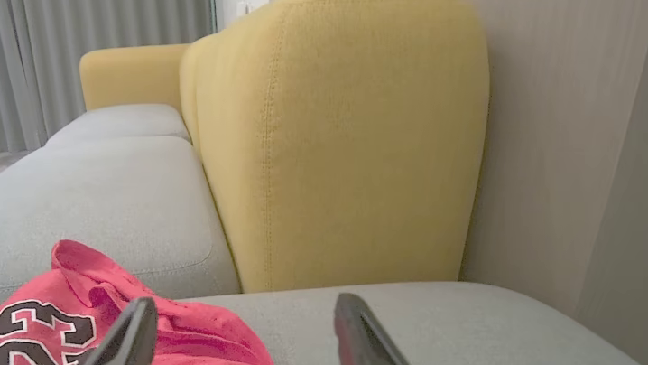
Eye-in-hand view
<question>the depth at the yellow backrest near (x=338, y=139)? (in centimeters)</question>
<answer>55.2</answer>
<question>I need to know which of the spot at pixel (x=586, y=22) and the spot at pixel (x=479, y=0) is farther from the camera.</question>
<answer>spot at pixel (x=479, y=0)</answer>
<question>For this image, determine the depth of the spot at pixel (x=131, y=144). (in centimeters)</question>
<answer>134.6</answer>
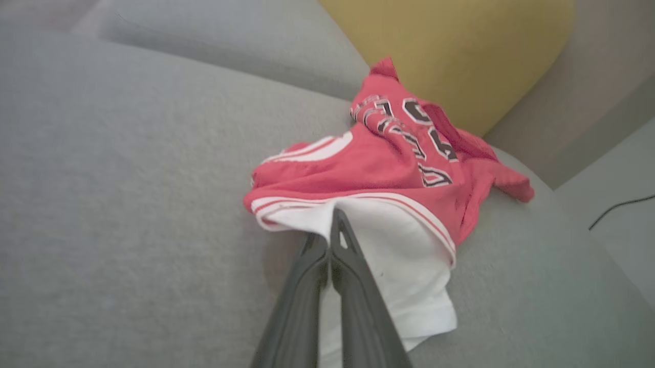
<question>the depth at the garment near (x=389, y=168)? (in centimeters)</question>
<answer>18.8</answer>
<question>I need to know which of the spot at pixel (x=480, y=233) and the spot at pixel (x=500, y=176) is farther from the camera.</question>
<answer>spot at pixel (x=500, y=176)</answer>
<question>For this image, determine the depth of the spot at pixel (x=520, y=56). (in centimeters)</question>
<answer>52.3</answer>
